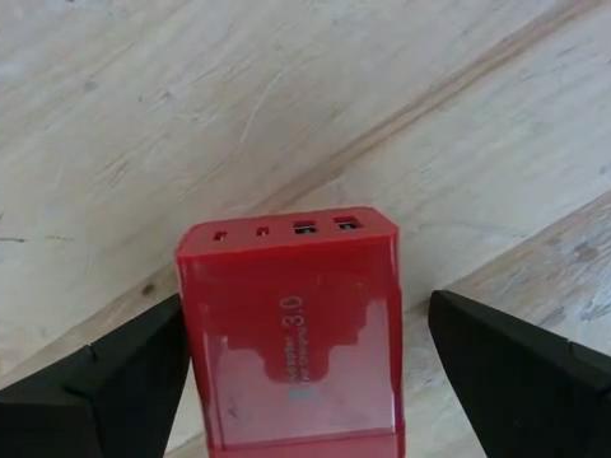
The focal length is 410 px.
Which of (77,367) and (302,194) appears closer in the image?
(77,367)

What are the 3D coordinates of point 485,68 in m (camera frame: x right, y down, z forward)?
(0.041, -0.037, 0.099)

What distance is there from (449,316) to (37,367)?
0.117 m

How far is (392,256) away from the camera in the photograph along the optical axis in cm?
8.4

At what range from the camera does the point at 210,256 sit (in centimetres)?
8.1

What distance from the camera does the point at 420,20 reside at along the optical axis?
0.312 ft

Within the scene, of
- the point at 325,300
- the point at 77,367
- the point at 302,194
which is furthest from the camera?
the point at 302,194

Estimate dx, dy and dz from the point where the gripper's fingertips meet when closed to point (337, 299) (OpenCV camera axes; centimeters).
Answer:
(0.5, -0.6, -2.5)

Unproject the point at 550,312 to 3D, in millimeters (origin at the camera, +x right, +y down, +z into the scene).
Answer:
(67, 23, 118)

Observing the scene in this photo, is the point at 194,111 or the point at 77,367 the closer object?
the point at 77,367

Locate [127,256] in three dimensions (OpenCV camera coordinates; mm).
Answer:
(-48, 7, 108)

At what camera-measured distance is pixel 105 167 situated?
101 millimetres

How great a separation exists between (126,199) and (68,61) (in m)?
0.035

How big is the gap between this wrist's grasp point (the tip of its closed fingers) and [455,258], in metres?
0.040

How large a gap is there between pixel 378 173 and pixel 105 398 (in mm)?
77

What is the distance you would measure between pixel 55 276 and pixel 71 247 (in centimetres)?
1.1

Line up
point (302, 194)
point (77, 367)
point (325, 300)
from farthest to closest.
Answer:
1. point (302, 194)
2. point (325, 300)
3. point (77, 367)

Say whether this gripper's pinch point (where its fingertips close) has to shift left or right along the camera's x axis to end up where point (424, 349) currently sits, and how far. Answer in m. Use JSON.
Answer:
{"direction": "right", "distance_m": 0.033}

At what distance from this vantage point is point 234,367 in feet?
0.288

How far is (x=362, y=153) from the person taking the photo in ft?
0.338

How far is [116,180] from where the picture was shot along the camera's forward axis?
0.102 metres

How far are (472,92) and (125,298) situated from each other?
0.104 meters

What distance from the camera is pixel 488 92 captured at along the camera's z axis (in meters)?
0.100

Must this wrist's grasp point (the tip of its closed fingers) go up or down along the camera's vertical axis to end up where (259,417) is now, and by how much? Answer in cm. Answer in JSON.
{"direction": "down", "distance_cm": 2.2}

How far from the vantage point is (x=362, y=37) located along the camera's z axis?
95 mm

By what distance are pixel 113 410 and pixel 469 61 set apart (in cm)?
10.2

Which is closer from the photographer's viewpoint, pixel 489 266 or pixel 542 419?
pixel 542 419
